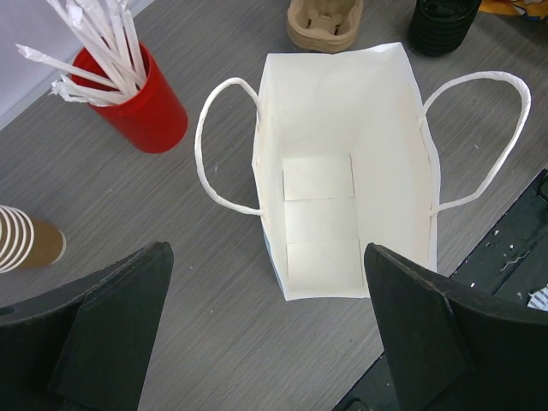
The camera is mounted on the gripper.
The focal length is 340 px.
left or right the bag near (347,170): Right.
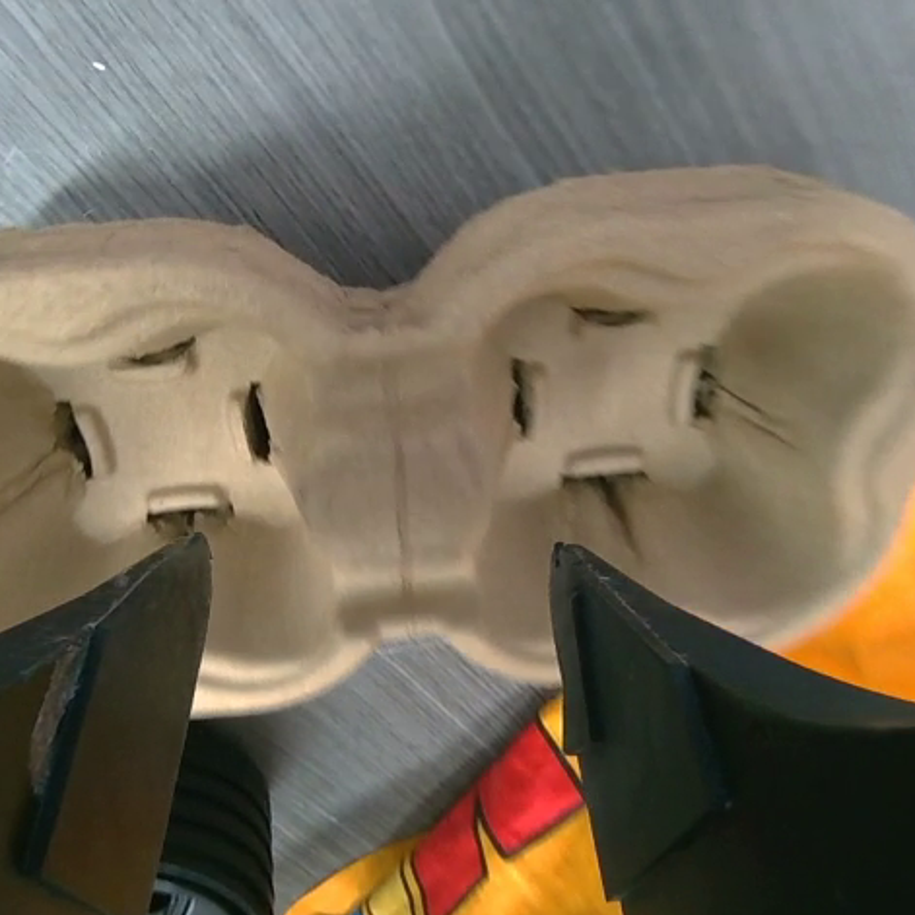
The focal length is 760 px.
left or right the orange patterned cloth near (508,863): Right.
